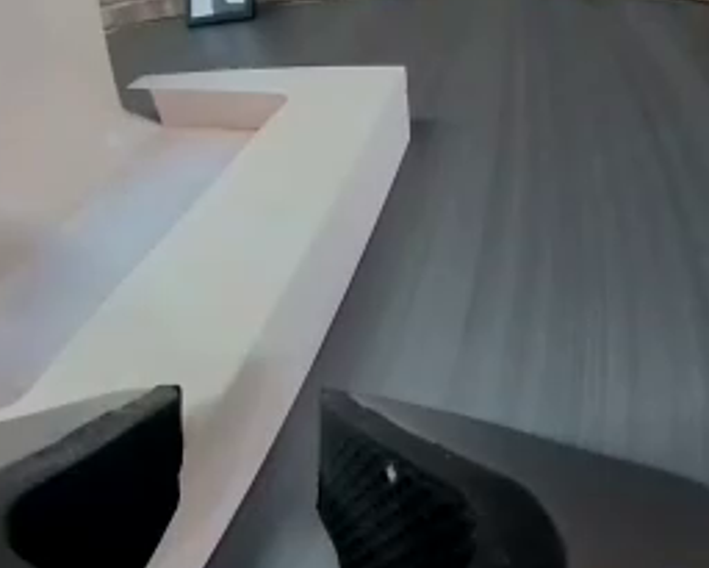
### Give me the range from the camera to the spot at pixel (616, 245).
about 209 mm

### What's the camera depth reading for the spot at pixel (211, 295)?
about 140 mm

### Work out whether the spot at pixel (234, 333) or the spot at pixel (347, 20) is the more distant one.
the spot at pixel (347, 20)

### Work out how far the spot at pixel (225, 541) is from the camera's viewpoint.
about 138 mm

### How far would I have to move to get from the spot at pixel (347, 20) to the spot at pixel (234, 333) in a straight line?
about 516 mm

### What distance separates the spot at pixel (281, 367) from the camera?
about 156 mm

### I need to know: is the spot at pixel (275, 51) over 600 mm from the camera? Return a boolean.
false

### how far the spot at pixel (225, 541) from the spot at pixel (616, 245)
about 219 mm

